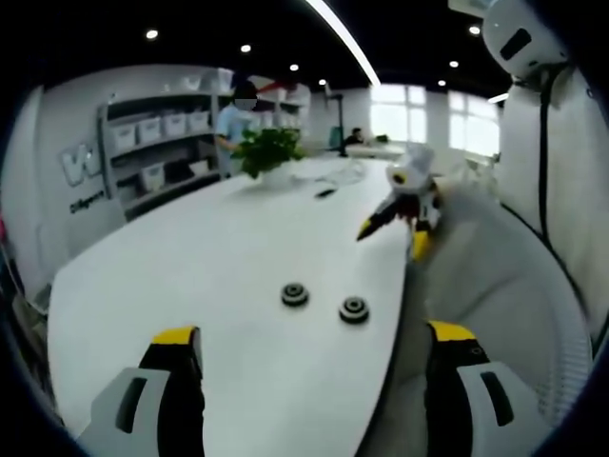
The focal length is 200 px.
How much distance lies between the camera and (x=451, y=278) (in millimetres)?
227

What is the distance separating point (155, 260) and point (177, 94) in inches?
87.36

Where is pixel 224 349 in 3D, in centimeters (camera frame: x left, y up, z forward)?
(11.6, -15.8, 22.5)

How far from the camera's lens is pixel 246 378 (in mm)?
189

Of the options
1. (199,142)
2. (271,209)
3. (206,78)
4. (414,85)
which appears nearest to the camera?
(271,209)

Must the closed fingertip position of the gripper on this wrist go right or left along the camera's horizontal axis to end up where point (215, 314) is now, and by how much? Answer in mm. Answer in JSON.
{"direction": "left", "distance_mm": 154}

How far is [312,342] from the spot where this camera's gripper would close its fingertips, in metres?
0.150

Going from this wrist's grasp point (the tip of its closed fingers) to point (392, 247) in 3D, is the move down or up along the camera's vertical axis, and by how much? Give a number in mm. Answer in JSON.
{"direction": "up", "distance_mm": 29}

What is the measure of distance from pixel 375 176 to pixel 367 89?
15.251 ft

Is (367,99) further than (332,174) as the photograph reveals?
Yes

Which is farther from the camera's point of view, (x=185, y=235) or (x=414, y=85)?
(x=414, y=85)

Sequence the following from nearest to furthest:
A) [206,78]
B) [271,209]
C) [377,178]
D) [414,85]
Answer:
1. [271,209]
2. [377,178]
3. [206,78]
4. [414,85]

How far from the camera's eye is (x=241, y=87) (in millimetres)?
1495

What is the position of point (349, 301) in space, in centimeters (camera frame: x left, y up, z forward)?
(-5.8, -9.8, 27.8)

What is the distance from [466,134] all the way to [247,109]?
490.3 centimetres

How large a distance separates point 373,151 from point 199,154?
2.932m

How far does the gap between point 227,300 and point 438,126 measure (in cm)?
542.1

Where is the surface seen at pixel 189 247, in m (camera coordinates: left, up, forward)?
(0.328, -0.036, 0.485)

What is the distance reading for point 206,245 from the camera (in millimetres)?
490

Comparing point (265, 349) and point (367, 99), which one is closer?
point (265, 349)

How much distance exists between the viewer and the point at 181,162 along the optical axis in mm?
2273

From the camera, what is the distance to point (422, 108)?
3665 mm

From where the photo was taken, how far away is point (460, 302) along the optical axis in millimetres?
177

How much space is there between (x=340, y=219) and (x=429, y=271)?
0.326 meters

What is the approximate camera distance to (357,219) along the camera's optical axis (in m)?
0.579

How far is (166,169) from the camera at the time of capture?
79.73 inches

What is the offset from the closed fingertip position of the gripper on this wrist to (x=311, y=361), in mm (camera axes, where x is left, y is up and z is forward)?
(1, -98, 97)
